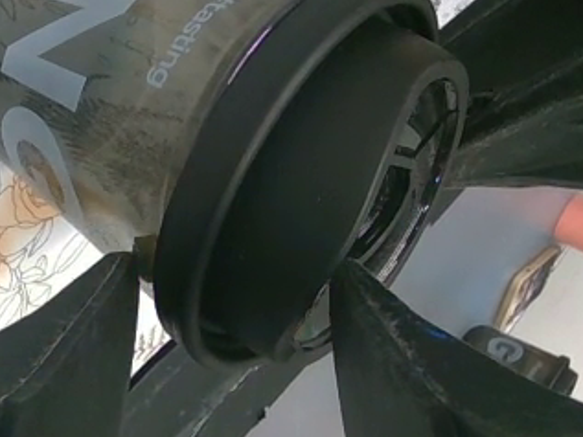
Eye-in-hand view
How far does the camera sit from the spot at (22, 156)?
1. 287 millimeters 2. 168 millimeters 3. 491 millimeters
2
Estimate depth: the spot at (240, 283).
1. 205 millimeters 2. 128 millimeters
2
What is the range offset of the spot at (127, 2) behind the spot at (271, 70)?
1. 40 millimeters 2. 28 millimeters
2
